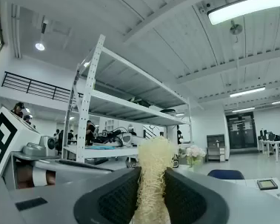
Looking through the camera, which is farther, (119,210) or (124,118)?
(124,118)

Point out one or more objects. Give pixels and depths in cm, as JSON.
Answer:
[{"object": "sponge", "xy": [155, 148], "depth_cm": 10.2}]

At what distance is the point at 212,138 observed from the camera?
443.0 cm

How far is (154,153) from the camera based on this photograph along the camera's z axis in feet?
0.326

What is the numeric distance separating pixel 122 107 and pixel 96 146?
500 millimetres

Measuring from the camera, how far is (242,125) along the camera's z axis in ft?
12.477

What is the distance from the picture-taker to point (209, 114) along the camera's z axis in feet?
15.475

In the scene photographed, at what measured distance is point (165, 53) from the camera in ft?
7.459

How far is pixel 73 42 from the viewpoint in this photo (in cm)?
199.8

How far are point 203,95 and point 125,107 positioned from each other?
4122mm

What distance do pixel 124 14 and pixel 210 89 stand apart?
12.070 ft

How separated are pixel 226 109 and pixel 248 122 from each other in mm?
1212

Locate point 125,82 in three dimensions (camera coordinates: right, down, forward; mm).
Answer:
(-200, -399, 1508)

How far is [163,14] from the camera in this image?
1232mm

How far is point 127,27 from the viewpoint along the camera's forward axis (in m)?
1.705

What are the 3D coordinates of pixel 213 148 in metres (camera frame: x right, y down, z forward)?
(3.291, 1.670, 4.268)

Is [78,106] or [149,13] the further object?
[149,13]
